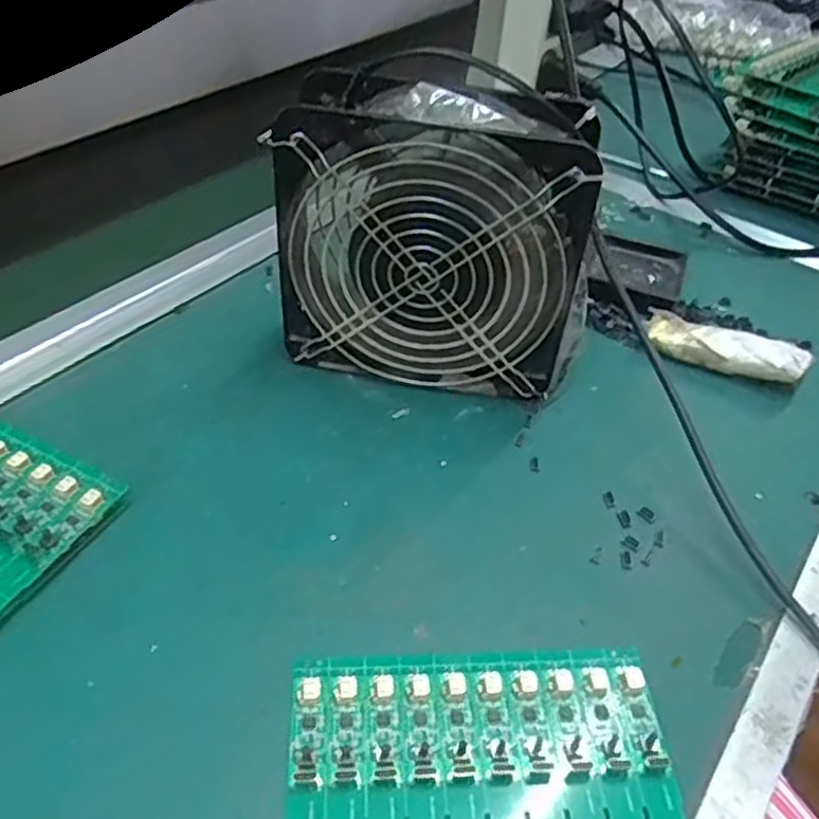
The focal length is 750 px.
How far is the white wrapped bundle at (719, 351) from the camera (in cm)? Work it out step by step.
Endpoints: (645, 328), (809, 369)
Physical size ≈ 10.1 cm
Apparent size = √((809 - 645)² + (369 - 328)²) = 169 px
Distance = focal length · physical size / apparent size = 750 · 10.1 / 169 = 44.8 cm
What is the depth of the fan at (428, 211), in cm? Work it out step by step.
Endpoints: (257, 137), (600, 134)
Physical size ≈ 17.8 cm
Apparent size = √((600 - 257)² + (137 - 134)²) = 343 px
Distance = focal length · physical size / apparent size = 750 · 17.8 / 343 = 38.9 cm
